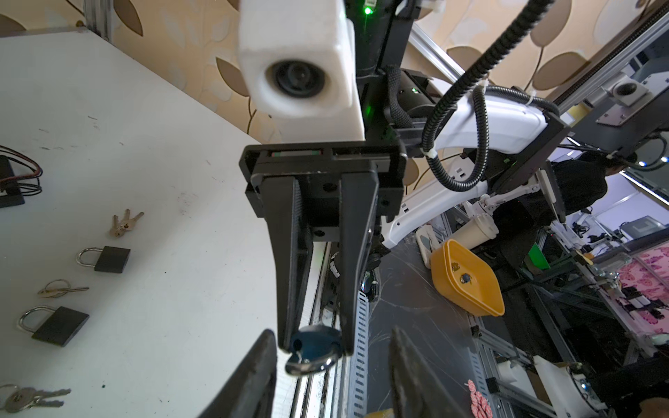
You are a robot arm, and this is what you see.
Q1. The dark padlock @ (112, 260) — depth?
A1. 31.3 cm

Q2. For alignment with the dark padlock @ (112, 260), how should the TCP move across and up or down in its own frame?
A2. left by 29.5 cm, then down by 11.1 cm

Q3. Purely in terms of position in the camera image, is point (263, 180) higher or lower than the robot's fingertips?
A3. higher

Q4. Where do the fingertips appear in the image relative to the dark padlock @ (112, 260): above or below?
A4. below

